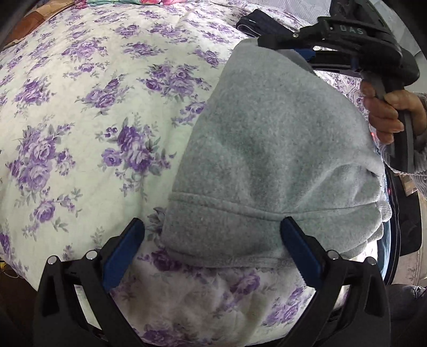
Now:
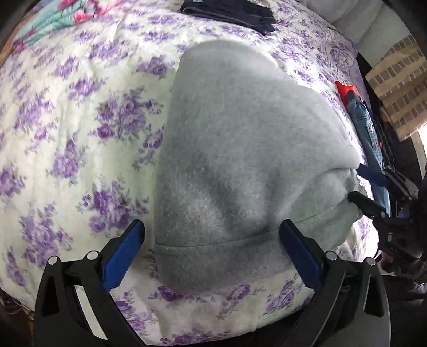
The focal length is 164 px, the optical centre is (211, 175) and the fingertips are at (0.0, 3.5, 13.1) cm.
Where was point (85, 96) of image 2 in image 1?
[141, 55]
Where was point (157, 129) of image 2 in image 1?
[202, 100]
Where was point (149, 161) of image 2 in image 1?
[188, 122]
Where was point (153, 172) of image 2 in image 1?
[189, 130]
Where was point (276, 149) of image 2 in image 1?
[308, 128]
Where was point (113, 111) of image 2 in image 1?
[165, 73]
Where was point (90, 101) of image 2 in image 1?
[145, 59]
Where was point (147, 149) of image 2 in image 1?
[189, 112]
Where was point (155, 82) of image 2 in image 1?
[208, 68]
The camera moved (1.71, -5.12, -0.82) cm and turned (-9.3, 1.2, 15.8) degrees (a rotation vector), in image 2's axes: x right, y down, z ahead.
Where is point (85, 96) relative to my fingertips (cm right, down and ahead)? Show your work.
Same point in image 1: (141, 55)
Lens distortion: too large to triangulate
Depth by eye ~ 13.7 cm
Right of the camera ~ -15.2 cm
Down from the camera ~ -9.6 cm
From the fingertips = (right, down, depth) - fingertips = (-15.2, -9.6, 13.7) - (0.0, 3.5, 13.1) = (-15.2, -13.1, 0.6) cm
Between the fingers? no
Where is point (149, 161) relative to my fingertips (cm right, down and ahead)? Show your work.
Same point in image 1: (188, 122)
Lens distortion: small
Corrected for the turn = (188, 122) rotated by (9.3, -1.2, -15.8) degrees = (165, 100)
Shift in y = 100 - 161 = -61 px
Pixels from centre = 100 - 175 = -75 px
Depth = (focal length * move down - pixels from centre * move ahead) / shift = (164 * (-5.12) - (-75) * (-0.82)) / (-61) = (-839.68 - 61.5) / (-61) = -901.18 / (-61) = 14.8 cm
Right of the camera ~ -5.9 cm
Down from the camera ~ -1.3 cm
From the fingertips = (right, down, depth) - fingertips = (-5.9, -1.3, 14.8) - (0.0, 3.5, 13.1) = (-5.9, -4.8, 1.7) cm
Between the fingers? no
